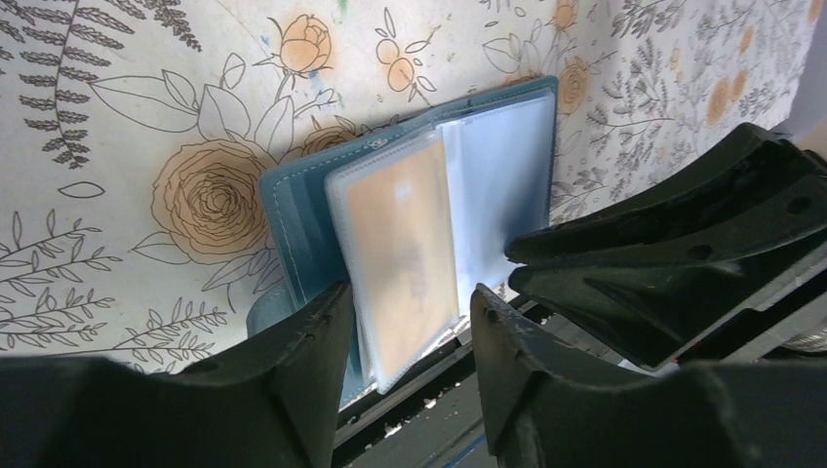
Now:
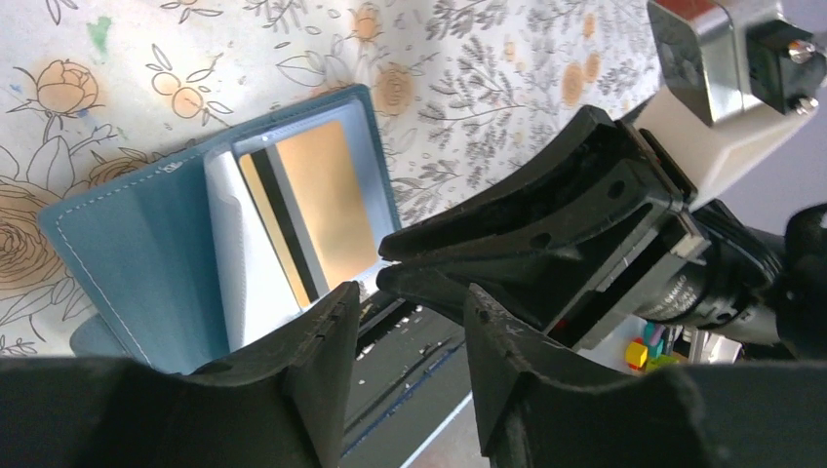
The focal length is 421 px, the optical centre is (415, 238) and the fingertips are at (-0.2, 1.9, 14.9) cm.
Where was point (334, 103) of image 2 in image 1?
[527, 94]
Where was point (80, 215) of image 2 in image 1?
[292, 184]
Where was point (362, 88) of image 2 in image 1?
[553, 80]
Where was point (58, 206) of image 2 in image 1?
[276, 171]
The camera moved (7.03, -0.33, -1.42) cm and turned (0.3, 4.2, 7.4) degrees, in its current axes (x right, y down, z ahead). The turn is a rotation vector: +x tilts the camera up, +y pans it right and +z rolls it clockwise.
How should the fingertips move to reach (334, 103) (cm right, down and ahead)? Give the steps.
In image 1: (527, 94)
Lens distortion: small
Corrected for the turn = (527, 94) rotated by (-0.3, -4.2, -7.4) degrees = (476, 88)
Parallax in x = 476 − 334 = 142 px
Pixels from centre = 476 − 415 = 61 px
Depth = (focal length × move right − pixels from centre × move ahead) / parallax = (421 × 7.03 − 61 × (-1.42)) / 142 = (2959.63 − (-86.62)) / 142 = 3046.25 / 142 = 21.5 cm
Right of the camera = (x − centre x) × depth / focal length = (334 − 415) × 21.5 / 421 = -4.1 cm
Down from the camera = (y − centre y) × depth / focal length = (103 − 238) × 21.5 / 421 = -6.9 cm
From the fingertips = (right, down, depth) − fingertips = (-4.1, -6.9, 21.5) − (-0.2, 1.9, 14.9) = (-3.9, -8.8, 6.6) cm
If I closed now, would that point be between the fingertips? no
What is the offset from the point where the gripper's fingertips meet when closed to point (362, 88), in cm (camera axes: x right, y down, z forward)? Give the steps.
In image 1: (553, 80)
Lens distortion: small
Corrected for the turn = (553, 80) rotated by (-0.3, -4.2, -7.4) degrees = (499, 71)
Parallax in x = 499 − 362 = 137 px
Pixels from centre = 499 − 415 = 84 px
Depth = (focal length × move right − pixels from centre × move ahead) / parallax = (421 × 7.03 − 84 × (-1.42)) / 137 = (2959.63 − (-119.28)) / 137 = 3078.91 / 137 = 22.5 cm
Right of the camera = (x − centre x) × depth / focal length = (362 − 415) × 22.5 / 421 = -2.8 cm
Down from the camera = (y − centre y) × depth / focal length = (88 − 238) × 22.5 / 421 = -8.0 cm
From the fingertips = (right, down, depth) − fingertips = (-2.8, -8.0, 22.5) − (-0.2, 1.9, 14.9) = (-2.6, -9.9, 7.6) cm
If I closed now, would that point be between the fingertips? no
